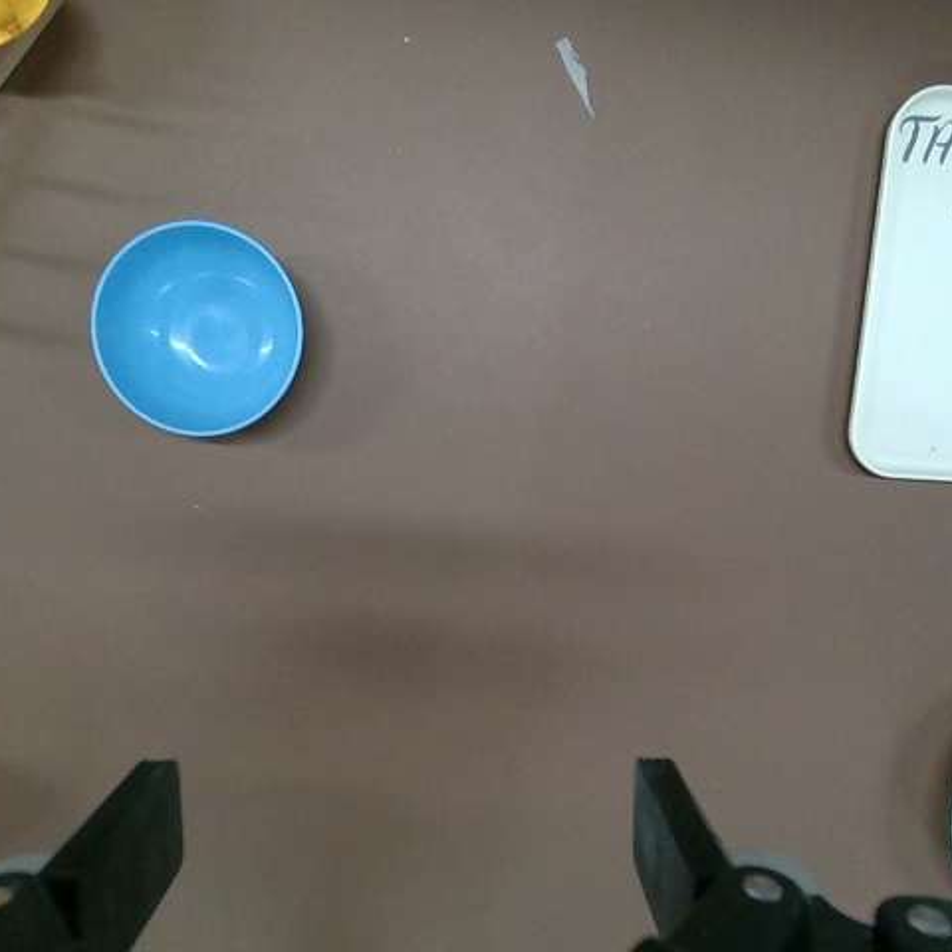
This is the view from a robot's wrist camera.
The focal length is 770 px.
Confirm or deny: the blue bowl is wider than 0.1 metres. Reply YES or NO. YES.
